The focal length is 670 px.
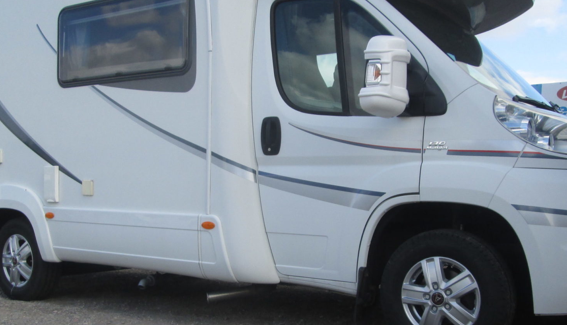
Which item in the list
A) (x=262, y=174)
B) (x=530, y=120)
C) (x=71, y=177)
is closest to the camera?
(x=530, y=120)

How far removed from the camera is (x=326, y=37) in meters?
4.42

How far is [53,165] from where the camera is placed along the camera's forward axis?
5661 mm

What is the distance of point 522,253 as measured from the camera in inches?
157

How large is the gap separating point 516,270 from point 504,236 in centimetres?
24

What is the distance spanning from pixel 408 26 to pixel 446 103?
56 centimetres

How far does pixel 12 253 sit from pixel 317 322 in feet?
9.79

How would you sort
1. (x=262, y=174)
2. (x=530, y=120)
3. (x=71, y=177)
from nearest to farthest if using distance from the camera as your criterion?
1. (x=530, y=120)
2. (x=262, y=174)
3. (x=71, y=177)

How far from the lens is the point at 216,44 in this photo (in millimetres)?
4649

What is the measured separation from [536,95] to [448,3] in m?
0.92

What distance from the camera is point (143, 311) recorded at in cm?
576

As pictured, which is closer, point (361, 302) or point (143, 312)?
point (361, 302)

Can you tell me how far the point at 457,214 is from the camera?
4.14 m

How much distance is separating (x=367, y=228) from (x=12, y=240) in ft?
12.0

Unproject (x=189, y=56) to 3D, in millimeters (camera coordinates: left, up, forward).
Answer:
(677, 759, 4797)

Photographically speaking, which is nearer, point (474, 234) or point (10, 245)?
point (474, 234)

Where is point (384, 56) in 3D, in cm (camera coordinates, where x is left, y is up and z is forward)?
(-57, 60, 377)

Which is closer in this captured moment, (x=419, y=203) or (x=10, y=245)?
(x=419, y=203)

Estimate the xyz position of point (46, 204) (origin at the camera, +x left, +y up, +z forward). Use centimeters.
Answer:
(203, -36, 573)

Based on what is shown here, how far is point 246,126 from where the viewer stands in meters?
4.61

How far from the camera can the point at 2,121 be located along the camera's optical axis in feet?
19.8

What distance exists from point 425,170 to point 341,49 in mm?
982

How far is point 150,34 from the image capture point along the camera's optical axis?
505 cm
